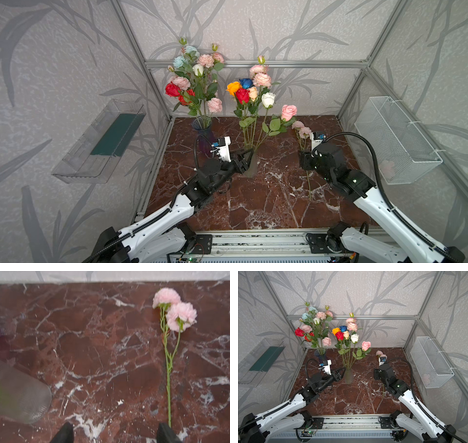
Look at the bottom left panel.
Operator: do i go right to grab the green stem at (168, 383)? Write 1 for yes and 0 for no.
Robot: 1
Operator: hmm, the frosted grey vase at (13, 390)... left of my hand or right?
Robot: Left, I think.
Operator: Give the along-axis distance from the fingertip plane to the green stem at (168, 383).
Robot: Roughly 21.2 cm.
